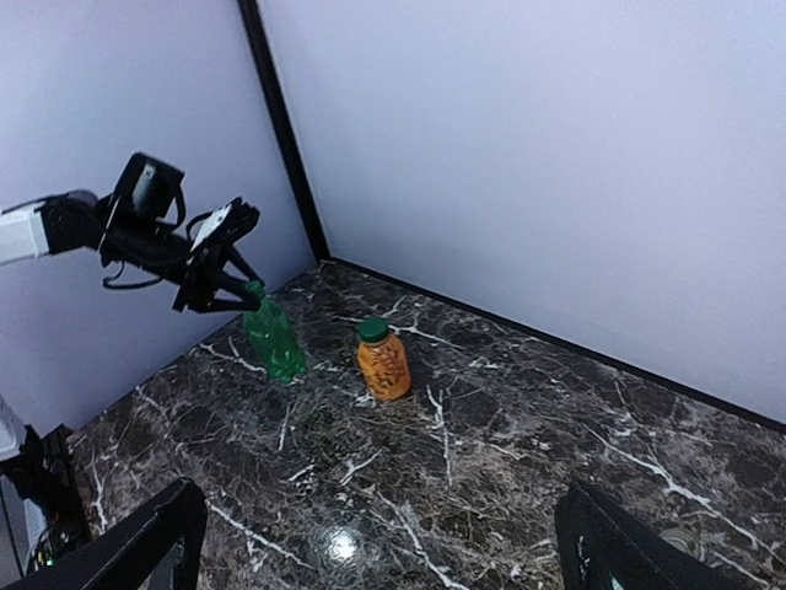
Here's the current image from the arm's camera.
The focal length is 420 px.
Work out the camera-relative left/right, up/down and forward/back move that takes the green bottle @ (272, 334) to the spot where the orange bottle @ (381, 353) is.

140 mm right, 24 mm down, 16 mm forward

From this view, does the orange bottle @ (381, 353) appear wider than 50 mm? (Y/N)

Y

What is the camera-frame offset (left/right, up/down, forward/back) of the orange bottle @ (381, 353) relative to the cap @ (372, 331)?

11 mm right, 29 mm down, 4 mm forward

